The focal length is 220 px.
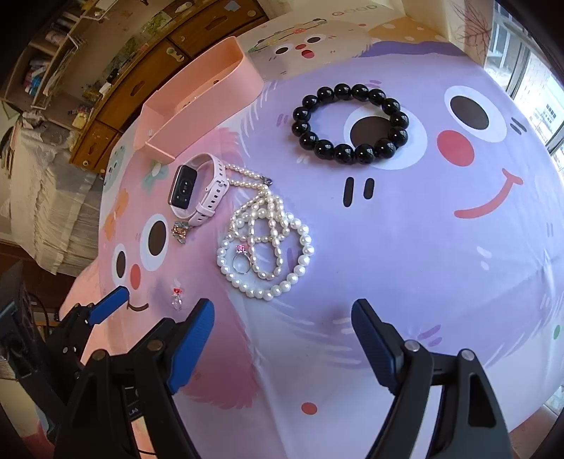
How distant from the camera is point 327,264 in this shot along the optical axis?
14.1 centimetres

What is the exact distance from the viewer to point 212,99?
0.174 metres

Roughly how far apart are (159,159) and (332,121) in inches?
8.31

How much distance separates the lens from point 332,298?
13.7 centimetres

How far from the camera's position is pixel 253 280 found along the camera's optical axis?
0.162m

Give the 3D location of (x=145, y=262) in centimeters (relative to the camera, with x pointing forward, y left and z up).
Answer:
(22.8, 17.0, -2.4)

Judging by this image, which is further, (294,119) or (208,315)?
(294,119)

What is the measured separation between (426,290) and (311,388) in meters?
0.105

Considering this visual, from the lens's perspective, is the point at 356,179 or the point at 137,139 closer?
the point at 356,179

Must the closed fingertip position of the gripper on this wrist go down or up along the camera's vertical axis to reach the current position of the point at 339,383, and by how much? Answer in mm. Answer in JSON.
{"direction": "down", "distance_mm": 61}

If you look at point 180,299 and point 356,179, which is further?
point 180,299

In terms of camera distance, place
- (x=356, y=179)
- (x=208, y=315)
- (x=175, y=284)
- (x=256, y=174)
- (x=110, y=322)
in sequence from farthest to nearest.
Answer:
(x=110, y=322) > (x=175, y=284) > (x=256, y=174) > (x=356, y=179) > (x=208, y=315)

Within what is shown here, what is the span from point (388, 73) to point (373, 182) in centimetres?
12.6

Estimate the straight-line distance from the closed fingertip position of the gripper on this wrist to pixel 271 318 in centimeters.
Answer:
3.0

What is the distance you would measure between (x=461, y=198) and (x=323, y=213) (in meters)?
0.103

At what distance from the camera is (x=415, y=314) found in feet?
0.370

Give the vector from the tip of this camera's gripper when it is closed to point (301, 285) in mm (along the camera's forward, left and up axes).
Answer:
(17, -12, 7)

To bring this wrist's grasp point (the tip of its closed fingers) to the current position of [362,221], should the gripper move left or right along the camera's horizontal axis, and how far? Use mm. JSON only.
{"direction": "right", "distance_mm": 52}

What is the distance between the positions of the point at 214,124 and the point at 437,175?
0.732 feet

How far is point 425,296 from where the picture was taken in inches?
4.41

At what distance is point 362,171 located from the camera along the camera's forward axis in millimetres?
140

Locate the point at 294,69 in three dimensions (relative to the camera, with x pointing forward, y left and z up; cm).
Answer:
(18.3, -1.3, 19.3)

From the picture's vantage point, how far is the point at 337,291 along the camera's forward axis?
0.136 m

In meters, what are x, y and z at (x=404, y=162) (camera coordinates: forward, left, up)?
(0.128, -0.087, 0.058)

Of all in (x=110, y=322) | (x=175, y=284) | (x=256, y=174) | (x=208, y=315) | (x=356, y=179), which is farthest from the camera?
(x=110, y=322)

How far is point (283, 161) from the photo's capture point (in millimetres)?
168

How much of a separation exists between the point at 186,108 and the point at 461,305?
0.945 feet
